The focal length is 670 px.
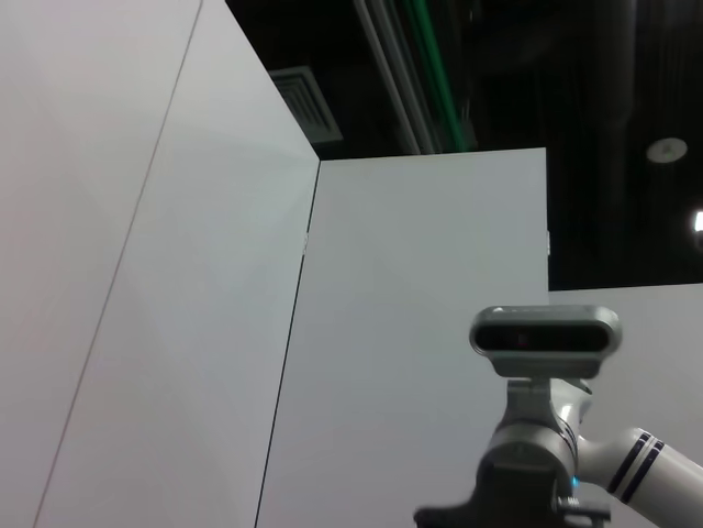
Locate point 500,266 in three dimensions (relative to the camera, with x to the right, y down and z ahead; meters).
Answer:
(0.238, -0.001, 1.027)

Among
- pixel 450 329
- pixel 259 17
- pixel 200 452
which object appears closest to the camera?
pixel 200 452

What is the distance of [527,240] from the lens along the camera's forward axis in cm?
104.1

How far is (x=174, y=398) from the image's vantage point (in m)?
0.751

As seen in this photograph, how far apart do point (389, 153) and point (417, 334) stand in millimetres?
2384

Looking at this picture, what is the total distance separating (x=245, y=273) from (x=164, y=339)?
0.684 ft

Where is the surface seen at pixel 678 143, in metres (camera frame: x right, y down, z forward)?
(1.871, -0.695, 3.793)

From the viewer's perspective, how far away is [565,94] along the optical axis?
3.186 meters

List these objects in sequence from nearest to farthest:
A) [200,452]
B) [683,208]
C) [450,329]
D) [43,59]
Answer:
[43,59]
[200,452]
[450,329]
[683,208]

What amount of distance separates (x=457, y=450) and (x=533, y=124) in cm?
279.7

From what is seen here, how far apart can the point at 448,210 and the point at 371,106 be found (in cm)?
202.7

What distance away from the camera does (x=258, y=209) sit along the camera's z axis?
97.4 centimetres

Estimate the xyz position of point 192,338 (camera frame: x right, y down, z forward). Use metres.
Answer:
(-0.180, 0.084, 0.794)

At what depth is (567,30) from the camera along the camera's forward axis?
274.7 cm

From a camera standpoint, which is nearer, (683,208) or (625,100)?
(625,100)

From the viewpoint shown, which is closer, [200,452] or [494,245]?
[200,452]

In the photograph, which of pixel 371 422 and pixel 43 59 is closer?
pixel 43 59

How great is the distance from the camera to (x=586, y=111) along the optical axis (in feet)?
10.687

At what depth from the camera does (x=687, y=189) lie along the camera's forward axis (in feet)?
13.598

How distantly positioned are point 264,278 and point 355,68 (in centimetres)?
206.3

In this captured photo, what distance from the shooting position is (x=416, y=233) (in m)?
1.088

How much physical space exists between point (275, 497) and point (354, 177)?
54.8 cm

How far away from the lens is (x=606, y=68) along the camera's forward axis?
9.561 feet
